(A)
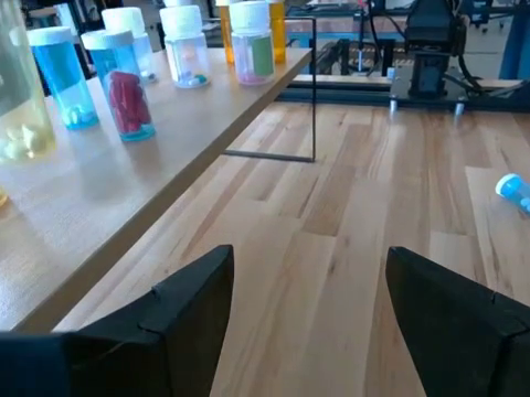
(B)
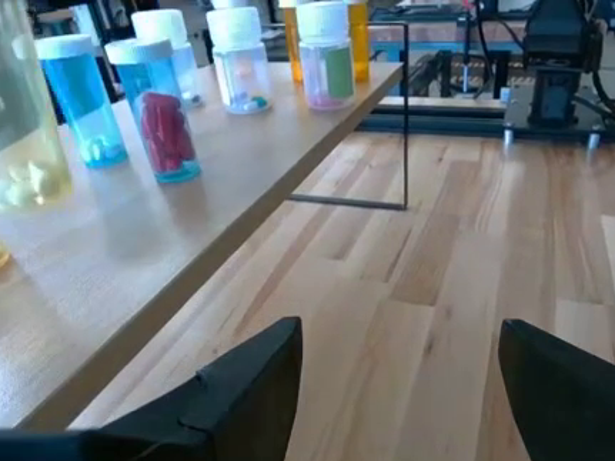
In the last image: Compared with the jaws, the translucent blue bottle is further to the left in the image.
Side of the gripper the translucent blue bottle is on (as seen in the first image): left
